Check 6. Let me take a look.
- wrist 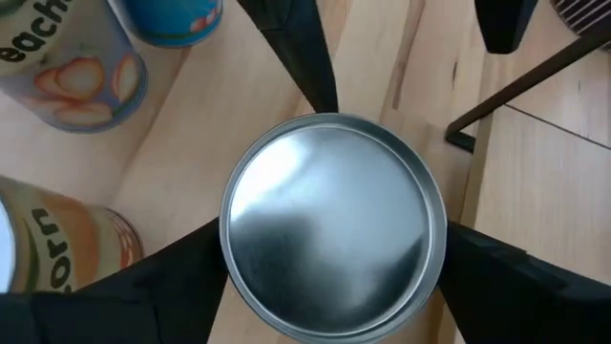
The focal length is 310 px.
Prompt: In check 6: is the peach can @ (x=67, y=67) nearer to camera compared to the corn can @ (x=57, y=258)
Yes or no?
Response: no

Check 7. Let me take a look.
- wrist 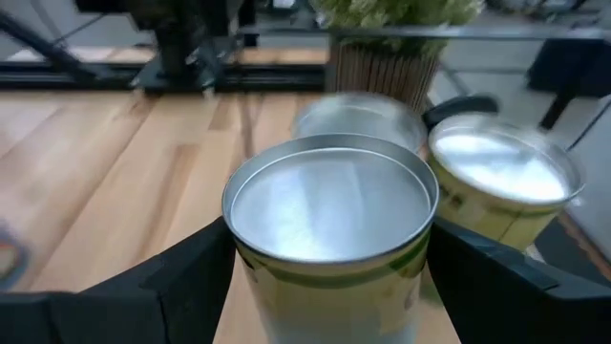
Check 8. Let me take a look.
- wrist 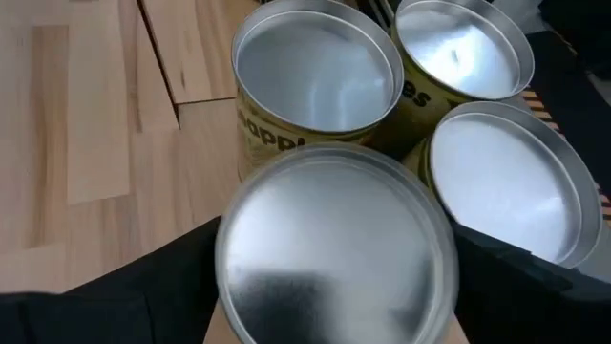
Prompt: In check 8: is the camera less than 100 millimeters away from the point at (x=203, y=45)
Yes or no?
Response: no

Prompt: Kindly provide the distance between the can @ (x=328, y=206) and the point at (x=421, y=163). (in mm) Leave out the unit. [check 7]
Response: 35

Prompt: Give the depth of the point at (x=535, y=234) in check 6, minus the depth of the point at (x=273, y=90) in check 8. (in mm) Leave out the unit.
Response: 45

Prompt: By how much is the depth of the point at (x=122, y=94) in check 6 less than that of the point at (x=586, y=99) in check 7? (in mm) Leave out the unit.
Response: 1988

